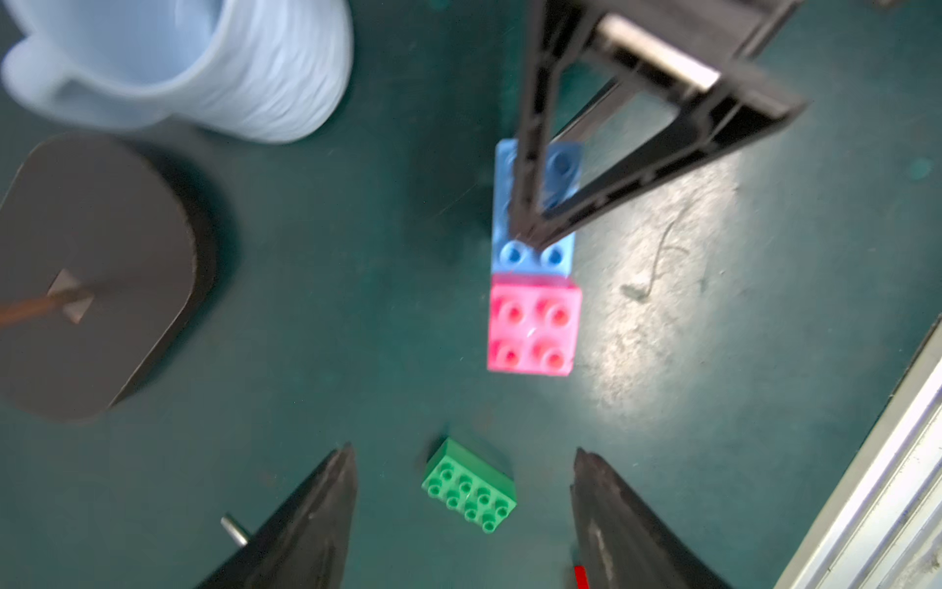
With equal real widths, which would appear narrower in the image: the long green brick seen at (466,483) or the pink brick seen at (535,303)?
the long green brick

Suppose we store range-from-camera for the pink brick seen at (535,303) and the long green brick seen at (466,483). Which gets the minimum of the two ranges, the pink brick seen at (535,303) or the long green brick seen at (466,483)?
the pink brick

